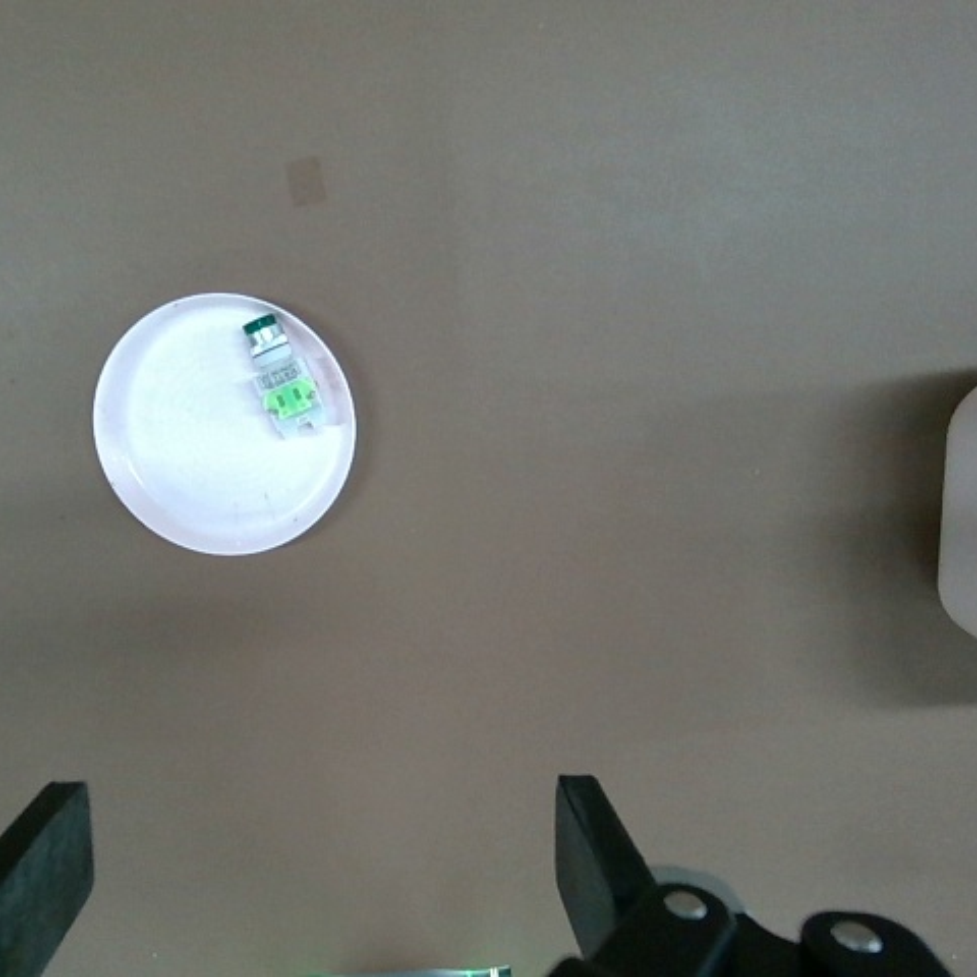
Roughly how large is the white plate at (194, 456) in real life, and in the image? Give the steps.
Real size ≈ 18.5 cm
Edges: (94, 424), (355, 424)
Size in the image = 355 - 94 = 261 px
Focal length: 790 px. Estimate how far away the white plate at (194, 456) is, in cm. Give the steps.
Distance from the camera = focal length · real size / size in the image = 790 · 18.5 / 261 = 56.0 cm
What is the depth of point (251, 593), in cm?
59.9
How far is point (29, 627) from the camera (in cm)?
60.9
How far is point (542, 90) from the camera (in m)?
0.52
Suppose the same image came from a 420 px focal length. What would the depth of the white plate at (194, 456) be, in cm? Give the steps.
Distance from the camera = focal length · real size / size in the image = 420 · 18.5 / 261 = 29.8 cm
